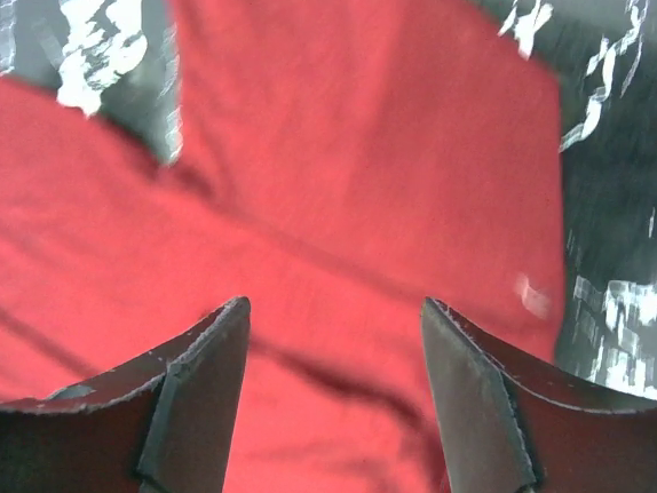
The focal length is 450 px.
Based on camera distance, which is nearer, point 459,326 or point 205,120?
point 459,326

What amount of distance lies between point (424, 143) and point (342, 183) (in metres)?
0.045

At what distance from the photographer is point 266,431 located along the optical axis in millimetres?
291

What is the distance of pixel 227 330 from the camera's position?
120 mm

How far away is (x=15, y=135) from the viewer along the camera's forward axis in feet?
1.023

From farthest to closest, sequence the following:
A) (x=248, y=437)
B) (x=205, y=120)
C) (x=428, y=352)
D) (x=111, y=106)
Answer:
1. (x=248, y=437)
2. (x=111, y=106)
3. (x=205, y=120)
4. (x=428, y=352)

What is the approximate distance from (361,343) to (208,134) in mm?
143

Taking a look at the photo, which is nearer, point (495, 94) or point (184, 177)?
point (495, 94)

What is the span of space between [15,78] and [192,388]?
0.305 meters

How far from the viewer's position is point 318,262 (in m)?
0.245

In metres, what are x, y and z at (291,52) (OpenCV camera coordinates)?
(-0.018, -0.094, 0.216)

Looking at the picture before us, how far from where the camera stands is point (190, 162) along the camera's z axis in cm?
25.9

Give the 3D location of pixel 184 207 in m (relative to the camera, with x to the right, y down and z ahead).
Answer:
(-0.086, -0.023, 0.271)

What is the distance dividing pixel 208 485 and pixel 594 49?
198mm

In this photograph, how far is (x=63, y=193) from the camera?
1.014 feet

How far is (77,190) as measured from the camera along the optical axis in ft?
0.995

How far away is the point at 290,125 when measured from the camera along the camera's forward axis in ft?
0.746

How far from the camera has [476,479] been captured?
91 mm

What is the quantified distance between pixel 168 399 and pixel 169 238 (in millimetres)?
217

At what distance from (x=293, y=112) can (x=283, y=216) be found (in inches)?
2.17

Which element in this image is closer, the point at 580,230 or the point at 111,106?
the point at 580,230

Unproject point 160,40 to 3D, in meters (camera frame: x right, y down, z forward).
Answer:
(-0.092, -0.113, 0.246)

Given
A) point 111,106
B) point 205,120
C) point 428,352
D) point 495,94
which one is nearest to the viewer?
point 428,352
